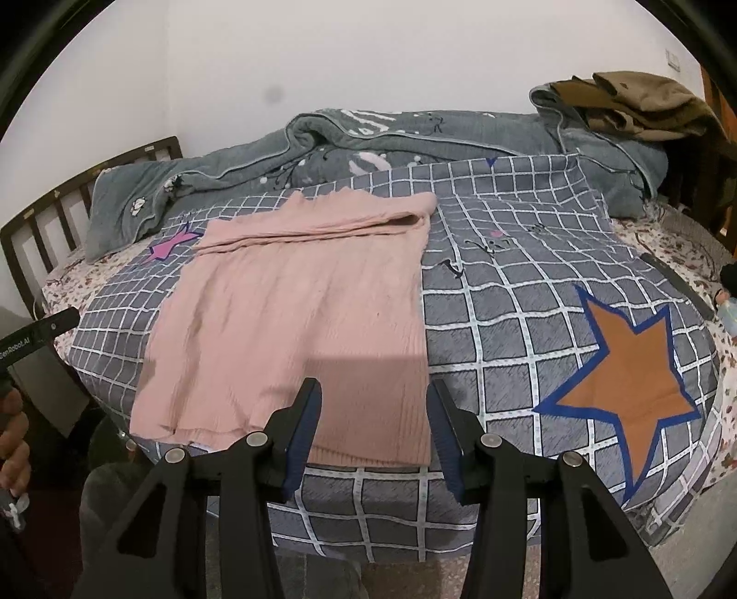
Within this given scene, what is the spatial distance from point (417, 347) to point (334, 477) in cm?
11.0

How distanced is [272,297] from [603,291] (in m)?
0.33

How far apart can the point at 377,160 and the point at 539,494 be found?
0.64m

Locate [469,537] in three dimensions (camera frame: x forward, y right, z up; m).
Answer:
(0.140, 0.064, -0.150)

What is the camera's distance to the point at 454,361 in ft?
0.66

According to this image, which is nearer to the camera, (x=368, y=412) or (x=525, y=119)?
(x=368, y=412)

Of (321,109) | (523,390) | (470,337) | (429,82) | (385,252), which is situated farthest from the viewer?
(429,82)

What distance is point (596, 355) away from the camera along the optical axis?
173 millimetres

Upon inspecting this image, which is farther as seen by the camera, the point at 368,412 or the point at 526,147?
the point at 526,147

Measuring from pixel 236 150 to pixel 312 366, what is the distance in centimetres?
78.4

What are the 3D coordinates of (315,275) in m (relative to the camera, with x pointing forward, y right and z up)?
(0.285, -0.060, 0.040)

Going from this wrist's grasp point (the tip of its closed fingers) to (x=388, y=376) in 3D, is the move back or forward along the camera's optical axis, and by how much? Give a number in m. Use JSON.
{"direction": "forward", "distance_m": 0.067}

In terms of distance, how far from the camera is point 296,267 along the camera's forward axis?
30.3cm

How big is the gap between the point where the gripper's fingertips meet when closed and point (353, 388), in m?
0.07

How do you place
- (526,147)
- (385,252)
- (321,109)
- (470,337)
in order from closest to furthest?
(470,337), (385,252), (526,147), (321,109)

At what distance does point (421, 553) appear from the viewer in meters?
0.15

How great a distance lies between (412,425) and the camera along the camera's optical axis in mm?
176

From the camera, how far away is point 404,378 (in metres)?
0.19

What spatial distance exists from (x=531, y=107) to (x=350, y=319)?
38.83 inches

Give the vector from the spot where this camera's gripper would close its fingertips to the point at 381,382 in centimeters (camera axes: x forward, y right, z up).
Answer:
(6.6, 0.4, -1.1)

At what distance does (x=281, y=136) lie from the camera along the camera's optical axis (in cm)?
62.4

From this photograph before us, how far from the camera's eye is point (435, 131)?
548 mm

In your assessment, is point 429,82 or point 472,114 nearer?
point 472,114

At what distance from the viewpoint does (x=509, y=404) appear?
0.579 feet

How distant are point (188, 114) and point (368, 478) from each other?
59.60 inches

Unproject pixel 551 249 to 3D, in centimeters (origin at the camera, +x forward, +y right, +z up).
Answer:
(29.4, 21.7, 8.0)

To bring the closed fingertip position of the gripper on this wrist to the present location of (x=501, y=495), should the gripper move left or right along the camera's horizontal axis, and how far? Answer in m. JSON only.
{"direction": "right", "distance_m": 0.030}
